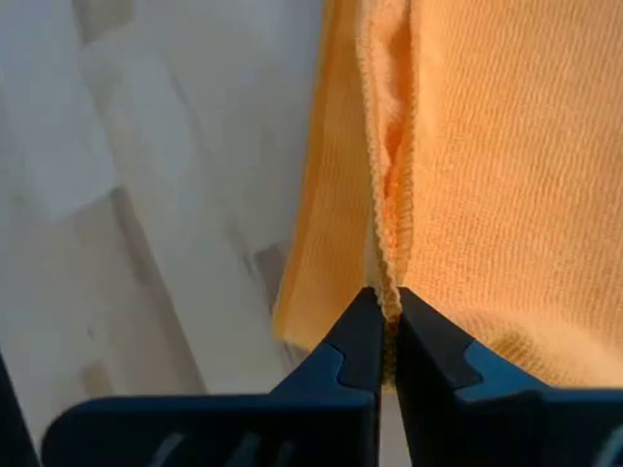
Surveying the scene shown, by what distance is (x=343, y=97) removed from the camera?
0.168 meters

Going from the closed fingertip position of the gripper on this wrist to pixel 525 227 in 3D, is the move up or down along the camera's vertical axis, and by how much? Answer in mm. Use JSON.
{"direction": "up", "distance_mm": 21}

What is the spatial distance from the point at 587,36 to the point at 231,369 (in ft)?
0.623

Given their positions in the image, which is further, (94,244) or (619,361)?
(94,244)

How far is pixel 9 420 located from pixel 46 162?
12.5cm

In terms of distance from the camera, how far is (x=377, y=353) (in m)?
0.069

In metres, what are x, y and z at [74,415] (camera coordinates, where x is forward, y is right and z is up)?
(0.036, -0.020, -0.015)

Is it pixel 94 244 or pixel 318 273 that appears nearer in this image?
pixel 318 273

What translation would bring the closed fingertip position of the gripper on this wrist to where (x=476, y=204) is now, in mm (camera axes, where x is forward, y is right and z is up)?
(39, 40, 29)

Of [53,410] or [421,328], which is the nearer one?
[421,328]

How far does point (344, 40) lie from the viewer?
16.9cm

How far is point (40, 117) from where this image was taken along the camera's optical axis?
0.214 m

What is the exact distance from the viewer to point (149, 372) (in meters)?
0.193

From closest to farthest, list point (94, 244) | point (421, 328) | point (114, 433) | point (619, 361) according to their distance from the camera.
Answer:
1. point (114, 433)
2. point (421, 328)
3. point (619, 361)
4. point (94, 244)

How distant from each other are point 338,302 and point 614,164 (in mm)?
111

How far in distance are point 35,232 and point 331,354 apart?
19.8 centimetres

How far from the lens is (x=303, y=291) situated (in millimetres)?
170

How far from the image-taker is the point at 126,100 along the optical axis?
7.95 inches

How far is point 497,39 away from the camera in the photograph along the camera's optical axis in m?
0.149

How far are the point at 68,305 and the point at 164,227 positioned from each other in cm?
6.1

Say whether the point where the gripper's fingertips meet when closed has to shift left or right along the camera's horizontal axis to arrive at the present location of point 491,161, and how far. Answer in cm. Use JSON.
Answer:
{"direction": "right", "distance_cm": 4.6}

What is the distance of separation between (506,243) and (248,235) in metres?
0.104

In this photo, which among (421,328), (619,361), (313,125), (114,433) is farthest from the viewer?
(313,125)

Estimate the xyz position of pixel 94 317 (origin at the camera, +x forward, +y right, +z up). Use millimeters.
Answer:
(201, -100, -39)

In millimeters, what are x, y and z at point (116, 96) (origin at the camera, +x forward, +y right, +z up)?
(203, -91, 64)

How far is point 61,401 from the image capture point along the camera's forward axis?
0.204 metres

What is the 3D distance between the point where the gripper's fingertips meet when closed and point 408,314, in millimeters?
23
